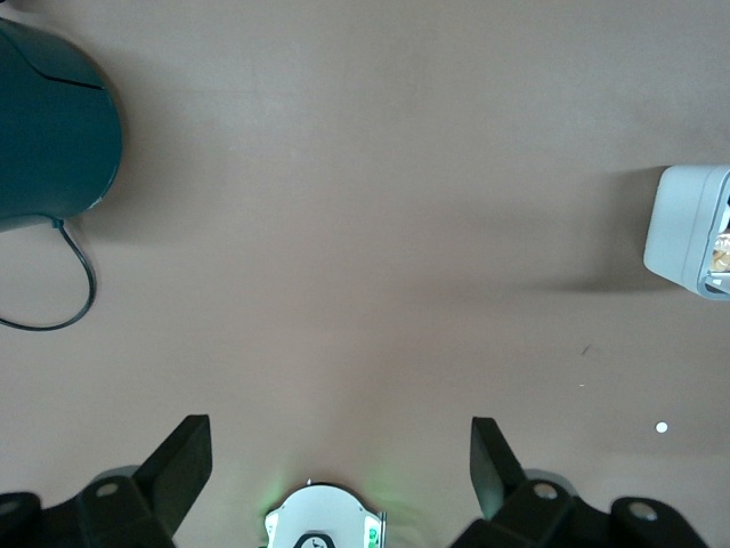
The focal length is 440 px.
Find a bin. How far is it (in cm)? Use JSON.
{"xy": [688, 228], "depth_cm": 50.5}
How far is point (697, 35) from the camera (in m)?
0.527
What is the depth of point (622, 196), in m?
0.580
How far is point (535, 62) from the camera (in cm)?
53.7
